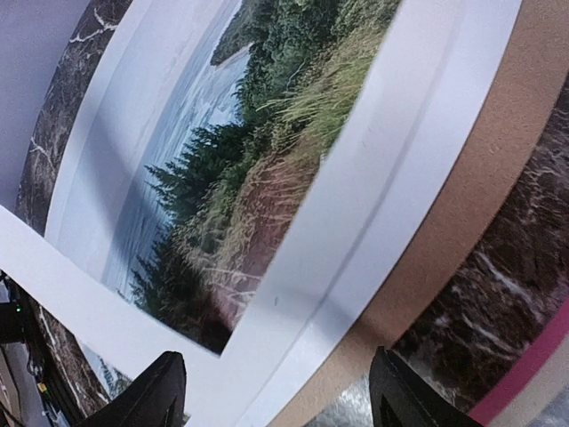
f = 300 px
**What's the distance from my viewpoint to pixel x=464, y=366, in cm? Answer in JSON.**
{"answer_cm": 9}

**What's the distance from my viewpoint to pixel x=245, y=347, in cm? Answer in JSON.**
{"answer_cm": 14}

**What's the distance from my viewpoint to pixel x=160, y=316, in cm? Answer in JSON.**
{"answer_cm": 17}

**What's the distance from my viewpoint to pixel x=364, y=391, in cm? Answer in JSON.**
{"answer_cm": 11}

**What's the distance from my viewpoint to pixel x=397, y=213, in cm? Answer in JSON.**
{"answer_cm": 11}

**What's the distance from my viewpoint to pixel x=405, y=85, in cm? Answer in JSON.**
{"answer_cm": 11}

**From this vantage point, how far off is pixel x=92, y=402, in cm? Answer in JSON.**
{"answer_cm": 23}

